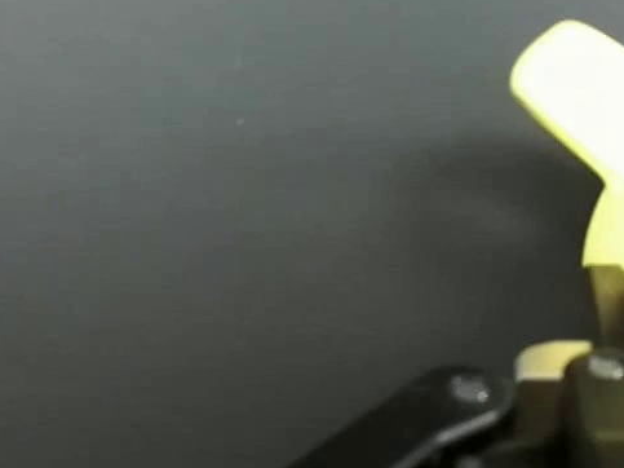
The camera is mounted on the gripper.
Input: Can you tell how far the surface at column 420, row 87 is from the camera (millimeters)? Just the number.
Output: 232
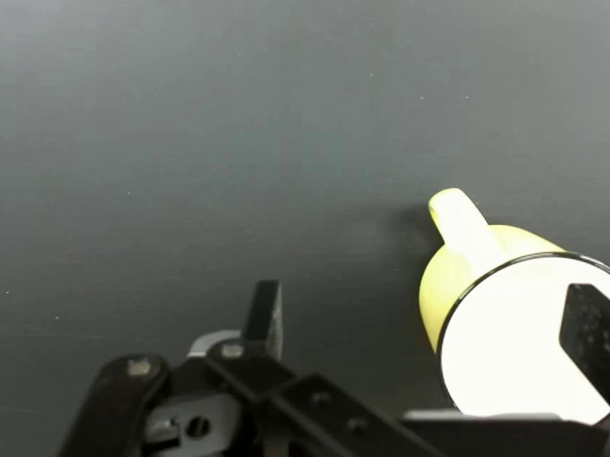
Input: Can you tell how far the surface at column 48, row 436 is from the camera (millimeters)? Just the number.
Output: 354
